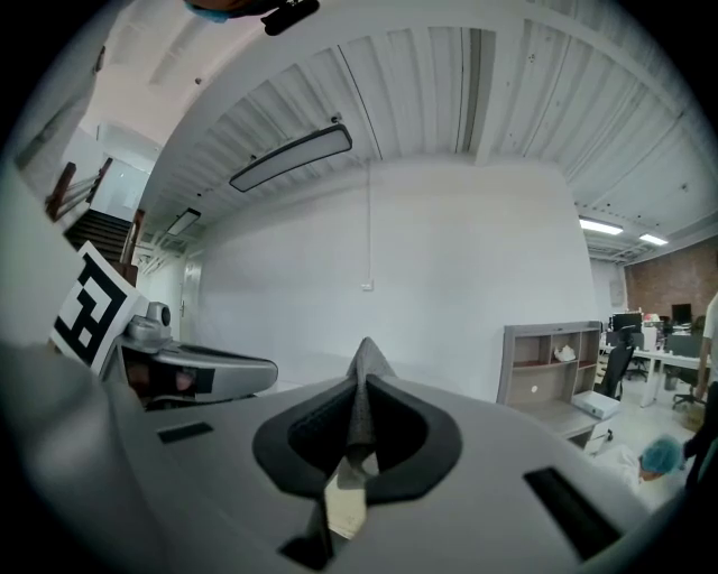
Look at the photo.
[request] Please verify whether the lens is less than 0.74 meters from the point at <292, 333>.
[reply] no
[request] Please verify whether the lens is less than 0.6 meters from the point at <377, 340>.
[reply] no
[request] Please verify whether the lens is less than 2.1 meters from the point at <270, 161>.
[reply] yes
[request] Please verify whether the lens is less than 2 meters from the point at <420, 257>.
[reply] yes
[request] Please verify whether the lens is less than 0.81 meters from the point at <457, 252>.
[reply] no
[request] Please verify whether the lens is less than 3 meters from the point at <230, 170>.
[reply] yes
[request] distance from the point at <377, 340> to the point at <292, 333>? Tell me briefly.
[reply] That's roughly 0.82 meters.
